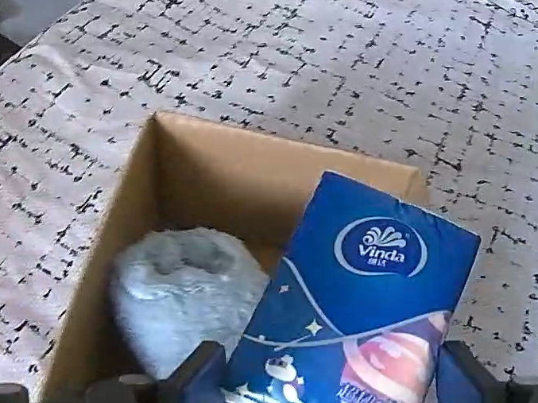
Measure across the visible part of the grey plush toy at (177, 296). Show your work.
Physical size ~ 7.2 cm
Edges: (116, 321), (259, 265)
Size in pixels = sqrt((259 - 116)**2 + (321 - 265)**2) = 154 px
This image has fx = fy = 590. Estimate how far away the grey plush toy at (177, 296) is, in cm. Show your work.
Depth = focal length * physical size / size in pixels = 590 * 7.2 / 154 = 27.6 cm
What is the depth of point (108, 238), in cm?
26.6
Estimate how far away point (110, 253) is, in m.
0.270
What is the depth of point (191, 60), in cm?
47.5
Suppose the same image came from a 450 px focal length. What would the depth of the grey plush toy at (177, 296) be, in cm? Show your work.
Depth = focal length * physical size / size in pixels = 450 * 7.2 / 154 = 21.0 cm
